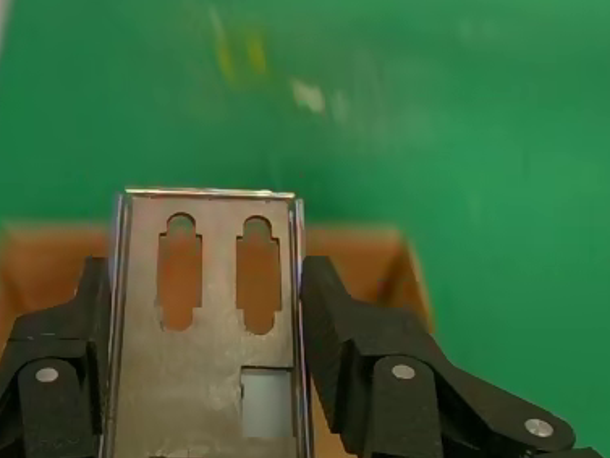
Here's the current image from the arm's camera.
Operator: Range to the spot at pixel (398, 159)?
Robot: It's roughly 42.9 cm from the lens.
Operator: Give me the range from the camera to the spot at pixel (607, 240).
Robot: It's roughly 41.4 cm from the lens.
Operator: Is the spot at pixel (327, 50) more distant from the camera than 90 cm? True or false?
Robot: False.
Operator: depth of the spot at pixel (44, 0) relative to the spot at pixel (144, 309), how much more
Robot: By about 32.4 cm.
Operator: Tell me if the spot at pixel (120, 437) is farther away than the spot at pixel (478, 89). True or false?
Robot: False.
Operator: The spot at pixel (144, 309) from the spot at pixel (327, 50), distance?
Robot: About 35.8 cm, straight-line.
